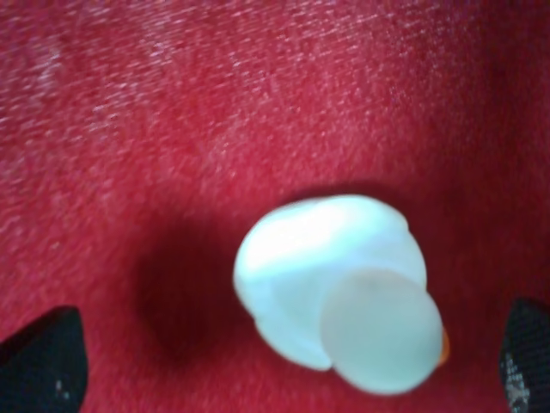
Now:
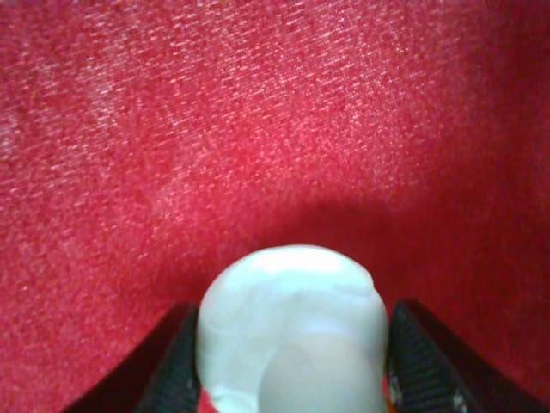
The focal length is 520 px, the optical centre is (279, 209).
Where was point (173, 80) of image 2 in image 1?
[237, 13]
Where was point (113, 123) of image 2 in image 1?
[167, 60]
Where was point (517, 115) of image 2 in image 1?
out of view
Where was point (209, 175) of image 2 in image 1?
[269, 124]
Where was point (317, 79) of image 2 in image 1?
[398, 22]
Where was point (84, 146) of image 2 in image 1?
[133, 85]
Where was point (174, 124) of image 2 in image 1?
[234, 64]
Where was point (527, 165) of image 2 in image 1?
out of view
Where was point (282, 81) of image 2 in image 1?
[358, 22]
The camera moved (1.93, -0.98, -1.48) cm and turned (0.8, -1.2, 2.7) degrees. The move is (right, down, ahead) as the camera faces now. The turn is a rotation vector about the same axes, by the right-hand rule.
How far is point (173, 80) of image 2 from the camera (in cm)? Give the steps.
In image 1: (237, 13)
Lens distortion: small
With the camera's turn undone = (237, 13) rotated by (-0.8, 1.2, -2.7) degrees = (239, 23)
Disparity in x = 239 − 173 = 66 px
Pixels from centre = 239 − 279 = -40 px
Depth = (focal length × move right − pixels from centre × move ahead) / disparity = (520 × 1.93 − (-40) × (-1.48)) / 66 = (1003.6 − 59.2) / 66 = 944.4 / 66 = 14.3 cm
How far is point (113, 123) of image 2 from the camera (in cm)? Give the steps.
In image 1: (167, 60)
Lens distortion: small
With the camera's turn undone = (167, 60) rotated by (-0.8, 1.2, -2.7) degrees = (172, 74)
Disparity in x = 172 − 113 = 59 px
Pixels from centre = 172 − 279 = -107 px
Depth = (focal length × move right − pixels from centre × move ahead) / disparity = (520 × 1.93 − (-107) × (-1.48)) / 59 = (1003.6 − 158.36) / 59 = 845.24 / 59 = 14.3 cm
